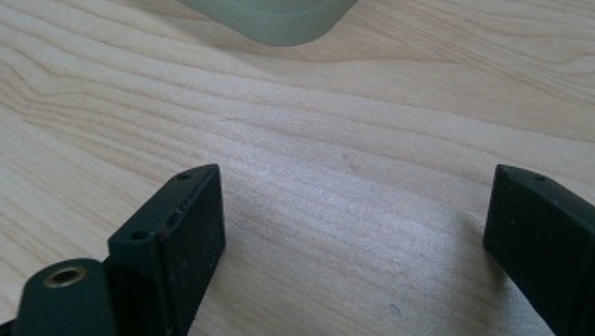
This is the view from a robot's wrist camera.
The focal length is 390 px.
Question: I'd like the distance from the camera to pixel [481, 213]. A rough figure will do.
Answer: Approximately 11 cm.

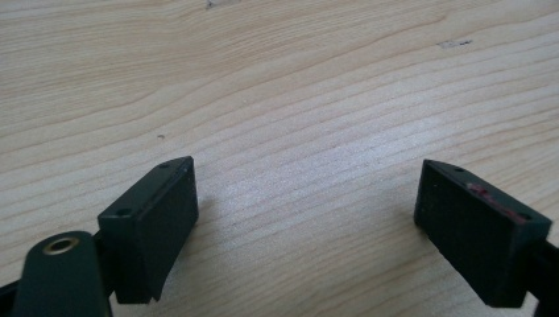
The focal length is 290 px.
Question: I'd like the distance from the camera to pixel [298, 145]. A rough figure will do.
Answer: Approximately 12 cm.

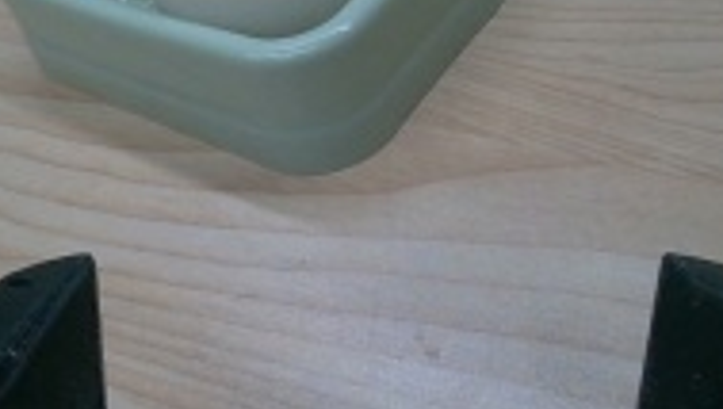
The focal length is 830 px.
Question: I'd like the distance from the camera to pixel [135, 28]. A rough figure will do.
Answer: Approximately 19 cm.

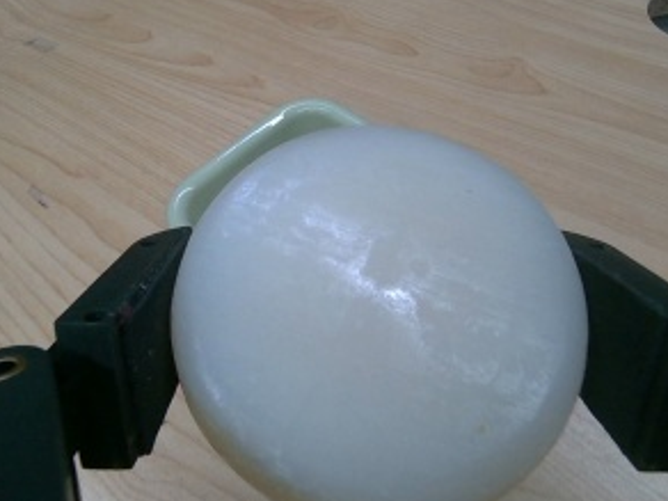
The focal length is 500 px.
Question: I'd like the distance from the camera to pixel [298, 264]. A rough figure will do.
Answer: Approximately 7 cm.

